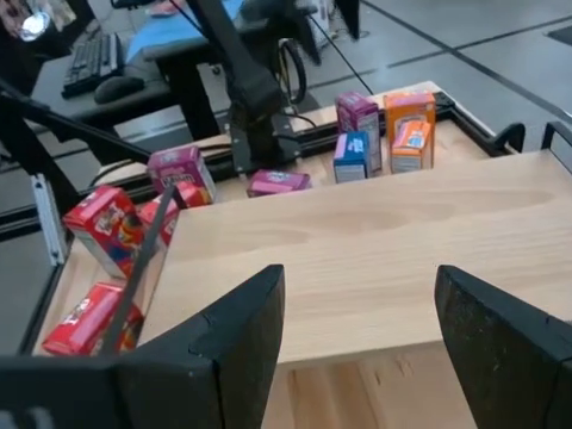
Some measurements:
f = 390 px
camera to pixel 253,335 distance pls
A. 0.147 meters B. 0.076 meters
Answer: B. 0.076 meters
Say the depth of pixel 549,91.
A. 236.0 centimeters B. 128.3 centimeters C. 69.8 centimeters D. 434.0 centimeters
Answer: A. 236.0 centimeters
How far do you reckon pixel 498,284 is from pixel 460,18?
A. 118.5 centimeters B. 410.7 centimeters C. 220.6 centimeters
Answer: B. 410.7 centimeters
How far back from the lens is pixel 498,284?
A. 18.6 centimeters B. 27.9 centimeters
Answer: B. 27.9 centimeters
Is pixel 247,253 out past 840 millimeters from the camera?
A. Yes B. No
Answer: B. No
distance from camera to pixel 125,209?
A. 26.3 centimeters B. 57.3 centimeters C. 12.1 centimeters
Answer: B. 57.3 centimeters
